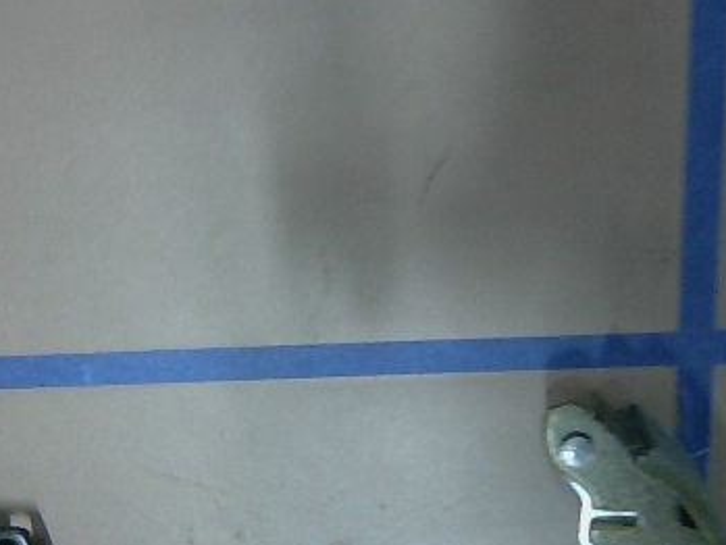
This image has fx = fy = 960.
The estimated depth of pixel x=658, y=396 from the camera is 261 mm.
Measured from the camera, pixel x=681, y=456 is 249 mm away.
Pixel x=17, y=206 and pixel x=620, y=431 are 170 mm apart.
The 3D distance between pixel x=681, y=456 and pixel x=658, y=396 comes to 19 mm.
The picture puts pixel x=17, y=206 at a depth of 264 mm.
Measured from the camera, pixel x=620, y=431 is 244 mm away.
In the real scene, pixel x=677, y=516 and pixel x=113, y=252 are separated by 167 mm, point to point.
